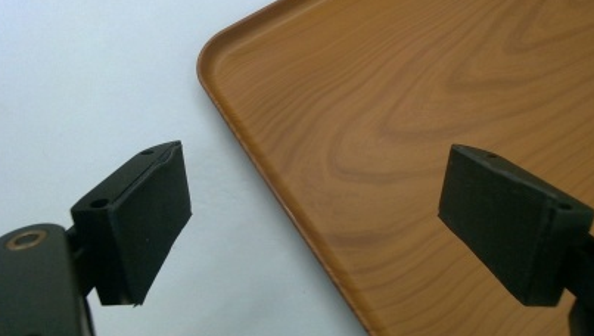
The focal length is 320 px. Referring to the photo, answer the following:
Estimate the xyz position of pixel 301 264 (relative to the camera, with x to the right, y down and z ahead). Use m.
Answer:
(0.002, 0.051, 0.168)

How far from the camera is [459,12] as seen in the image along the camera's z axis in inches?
8.83

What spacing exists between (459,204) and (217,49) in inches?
7.45

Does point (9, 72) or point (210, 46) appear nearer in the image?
point (210, 46)

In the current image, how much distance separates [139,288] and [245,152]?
11.6 cm

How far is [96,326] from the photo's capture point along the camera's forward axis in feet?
0.537

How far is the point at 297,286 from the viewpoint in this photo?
0.537ft

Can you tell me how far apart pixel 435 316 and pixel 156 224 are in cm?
13.5

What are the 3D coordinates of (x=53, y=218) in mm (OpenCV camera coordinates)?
(-146, 31, 190)

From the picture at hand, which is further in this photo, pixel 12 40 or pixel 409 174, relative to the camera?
pixel 12 40

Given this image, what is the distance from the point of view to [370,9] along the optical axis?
0.763 feet

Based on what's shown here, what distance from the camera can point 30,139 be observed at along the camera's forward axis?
0.707ft

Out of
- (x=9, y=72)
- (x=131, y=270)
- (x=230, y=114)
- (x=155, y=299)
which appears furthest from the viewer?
(x=9, y=72)

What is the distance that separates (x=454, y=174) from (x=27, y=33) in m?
0.334

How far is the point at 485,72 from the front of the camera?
0.662 feet

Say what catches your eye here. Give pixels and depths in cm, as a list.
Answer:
- tray (423, 102): 19.7 cm

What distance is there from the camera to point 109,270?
0.232 feet

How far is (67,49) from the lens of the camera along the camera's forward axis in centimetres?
24.7
